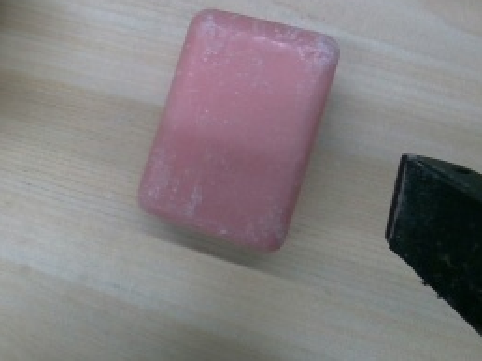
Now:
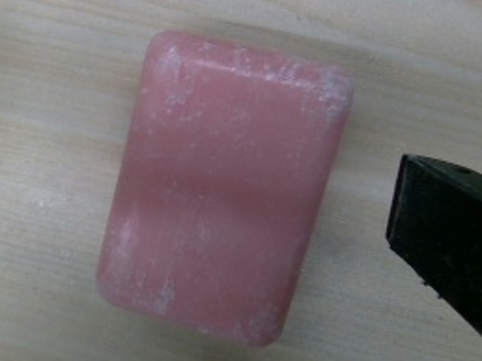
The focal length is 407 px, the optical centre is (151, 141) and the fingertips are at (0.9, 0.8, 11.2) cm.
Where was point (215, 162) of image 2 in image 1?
[237, 95]
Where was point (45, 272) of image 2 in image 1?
[89, 210]
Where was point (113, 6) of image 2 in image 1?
[161, 4]
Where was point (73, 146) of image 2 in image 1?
[123, 107]
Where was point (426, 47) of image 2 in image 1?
[398, 40]
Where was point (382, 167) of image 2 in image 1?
[367, 129]
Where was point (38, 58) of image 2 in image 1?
[101, 40]
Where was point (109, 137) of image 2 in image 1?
[151, 100]
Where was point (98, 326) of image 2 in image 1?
[128, 259]
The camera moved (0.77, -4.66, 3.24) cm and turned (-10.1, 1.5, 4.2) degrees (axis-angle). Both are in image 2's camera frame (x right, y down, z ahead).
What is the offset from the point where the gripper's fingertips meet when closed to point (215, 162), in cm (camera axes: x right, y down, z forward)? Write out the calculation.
In image 1: (237, 95)
Lens distortion: small
With the camera's turn undone = (237, 95) rotated by (10.1, -1.5, -4.2) degrees = (223, 14)
Disparity in y = 14 − 162 = -148 px
Pixels from centre = 14 − 141 = -127 px
Depth = (focal length × move down − pixels from centre × move ahead) ÷ disparity = (407 × (-4.66) − (-127) × 3.24) ÷ (-148) = (-1896.62 − (-411.48)) ÷ (-148) = -1485.14 ÷ (-148) = 10.0 cm
Right of the camera = (x − centre x) × depth ÷ focal length = (215 − 151) × 10.0 ÷ 407 = 1.6 cm
Down from the camera = (y − centre y) × depth ÷ focal length = (162 − 141) × 10.0 ÷ 407 = 0.5 cm
From the fingertips = (right, down, depth) − fingertips = (1.6, 0.5, 10.0) − (0.9, 0.8, 11.2) = (0.7, -0.3, -1.2) cm
Is that point where the fingertips would close? yes
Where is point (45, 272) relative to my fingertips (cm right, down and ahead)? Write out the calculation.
In image 1: (89, 210)
Lens distortion: small
With the camera's turn undone = (89, 210) rotated by (10.1, -1.5, -4.2) degrees = (82, 142)
Disparity in y = 142 − 272 = -130 px
Pixels from centre = 142 − 141 = 1 px
Depth = (focal length × move down − pixels from centre × move ahead) ÷ disparity = (407 × (-4.66) − 1 × 3.24) ÷ (-130) = (-1896.62 − 3.24) ÷ (-130) = -1899.86 ÷ (-130) = 14.6 cm
Right of the camera = (x − centre x) × depth ÷ focal length = (45 − 151) × 14.6 ÷ 407 = -3.8 cm
Down from the camera = (y − centre y) × depth ÷ focal length = (272 − 141) × 14.6 ÷ 407 = 4.7 cm
From the fingertips = (right, down, depth) − fingertips = (-3.8, 4.7, 14.6) − (0.9, 0.8, 11.2) = (-4.7, 3.9, 3.4) cm
Is that point where the fingertips would close? no
